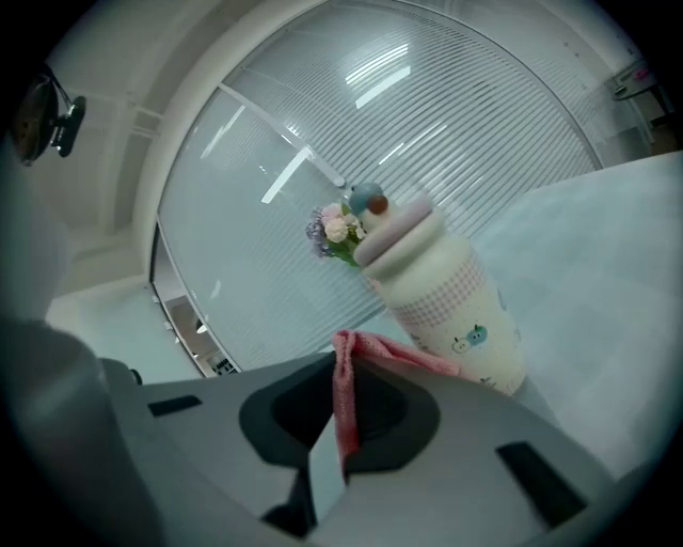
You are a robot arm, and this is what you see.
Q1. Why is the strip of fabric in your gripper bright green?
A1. The strip of fabric in my gripper is actually pink, not green.

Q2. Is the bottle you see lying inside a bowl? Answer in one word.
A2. No

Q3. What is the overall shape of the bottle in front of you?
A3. The bottle is roughly cylindrical.

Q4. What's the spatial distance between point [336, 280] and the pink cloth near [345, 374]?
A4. 438 mm

